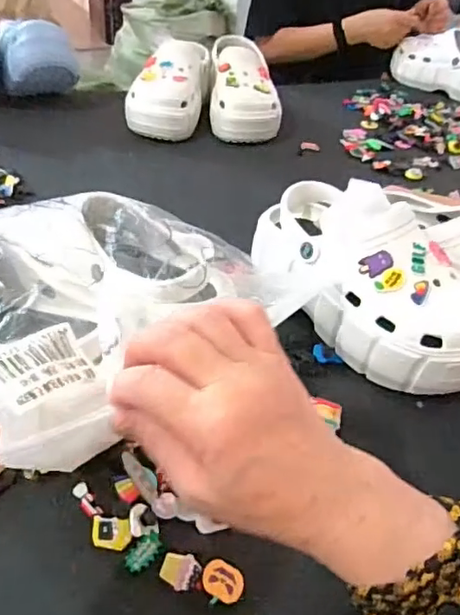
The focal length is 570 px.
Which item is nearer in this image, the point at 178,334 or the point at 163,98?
the point at 178,334

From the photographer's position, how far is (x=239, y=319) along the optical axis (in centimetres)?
29.0

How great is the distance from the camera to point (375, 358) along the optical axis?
47.9 cm

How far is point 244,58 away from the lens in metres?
0.950

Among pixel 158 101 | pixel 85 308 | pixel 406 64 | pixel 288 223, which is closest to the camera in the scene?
pixel 85 308

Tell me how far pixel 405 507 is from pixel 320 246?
0.280 m

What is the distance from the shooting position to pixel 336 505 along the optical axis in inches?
10.35

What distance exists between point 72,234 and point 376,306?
0.249 metres

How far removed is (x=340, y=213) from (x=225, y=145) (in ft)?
1.517

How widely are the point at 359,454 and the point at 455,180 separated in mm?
711

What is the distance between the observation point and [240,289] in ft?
1.539

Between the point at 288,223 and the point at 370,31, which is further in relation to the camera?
the point at 370,31

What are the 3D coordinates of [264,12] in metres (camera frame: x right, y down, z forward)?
(0.088, -0.752, 1.447)

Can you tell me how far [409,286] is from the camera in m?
0.471

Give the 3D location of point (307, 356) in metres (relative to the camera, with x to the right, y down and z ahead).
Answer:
(0.070, 0.044, 0.519)

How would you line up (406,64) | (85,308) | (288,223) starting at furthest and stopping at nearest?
(406,64) > (288,223) > (85,308)

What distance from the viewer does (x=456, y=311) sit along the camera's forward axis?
18.31 inches

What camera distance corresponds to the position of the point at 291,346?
1.696ft

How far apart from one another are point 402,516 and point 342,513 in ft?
0.101

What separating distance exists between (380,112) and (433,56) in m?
0.293

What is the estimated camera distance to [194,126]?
918mm

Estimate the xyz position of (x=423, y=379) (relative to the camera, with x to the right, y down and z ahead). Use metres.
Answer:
(0.158, 0.059, 0.466)

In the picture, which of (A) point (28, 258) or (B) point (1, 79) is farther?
(B) point (1, 79)
